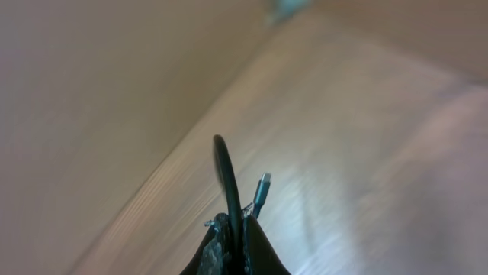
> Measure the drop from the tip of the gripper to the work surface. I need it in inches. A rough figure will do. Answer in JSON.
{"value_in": 15}
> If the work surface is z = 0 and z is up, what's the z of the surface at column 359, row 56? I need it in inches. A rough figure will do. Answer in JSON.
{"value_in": 0}
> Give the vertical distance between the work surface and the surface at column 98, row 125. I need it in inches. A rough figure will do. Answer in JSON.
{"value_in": 8}
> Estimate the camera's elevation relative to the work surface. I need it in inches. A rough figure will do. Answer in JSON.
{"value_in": 19}
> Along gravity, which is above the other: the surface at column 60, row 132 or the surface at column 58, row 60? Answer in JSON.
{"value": "surface at column 58, row 60"}
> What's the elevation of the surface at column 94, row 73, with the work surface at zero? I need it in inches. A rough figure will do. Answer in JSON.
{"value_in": 10}
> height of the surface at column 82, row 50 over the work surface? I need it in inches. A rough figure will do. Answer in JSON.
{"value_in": 11}
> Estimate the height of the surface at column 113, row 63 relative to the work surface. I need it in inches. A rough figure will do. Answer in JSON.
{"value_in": 10}
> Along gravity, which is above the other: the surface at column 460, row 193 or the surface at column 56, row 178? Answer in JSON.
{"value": "surface at column 56, row 178"}
